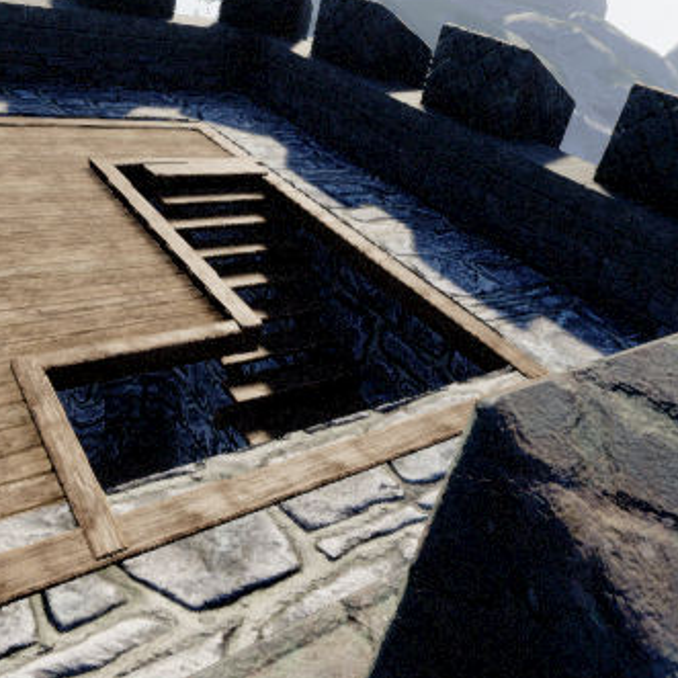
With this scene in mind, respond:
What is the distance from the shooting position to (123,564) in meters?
2.96

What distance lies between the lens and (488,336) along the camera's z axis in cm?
541

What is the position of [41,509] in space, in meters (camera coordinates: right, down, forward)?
(-1.38, 0.77, 3.07)

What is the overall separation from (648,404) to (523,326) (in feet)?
15.5

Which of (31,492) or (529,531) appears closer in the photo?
(529,531)

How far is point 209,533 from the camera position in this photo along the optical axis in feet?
10.5

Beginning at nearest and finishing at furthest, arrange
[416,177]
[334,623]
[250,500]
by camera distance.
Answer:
[334,623], [250,500], [416,177]

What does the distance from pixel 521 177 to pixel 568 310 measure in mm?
1537

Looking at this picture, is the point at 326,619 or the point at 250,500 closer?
the point at 326,619

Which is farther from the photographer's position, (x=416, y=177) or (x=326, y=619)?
(x=416, y=177)

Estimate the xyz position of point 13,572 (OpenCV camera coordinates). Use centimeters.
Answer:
(-134, 94, 275)

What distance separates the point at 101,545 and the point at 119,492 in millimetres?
361

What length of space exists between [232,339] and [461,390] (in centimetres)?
165

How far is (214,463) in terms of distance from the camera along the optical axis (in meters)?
3.57

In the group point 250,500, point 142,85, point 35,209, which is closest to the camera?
point 250,500

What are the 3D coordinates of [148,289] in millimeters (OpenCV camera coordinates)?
(-1447, -395, 4875)

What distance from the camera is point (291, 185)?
24.7 feet

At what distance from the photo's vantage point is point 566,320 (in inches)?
240

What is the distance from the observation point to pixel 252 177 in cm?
735

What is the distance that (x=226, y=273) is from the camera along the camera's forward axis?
21.9ft

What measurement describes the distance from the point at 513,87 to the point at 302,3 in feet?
16.0

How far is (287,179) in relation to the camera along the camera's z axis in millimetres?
7613

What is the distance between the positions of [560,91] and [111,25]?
20.4 ft
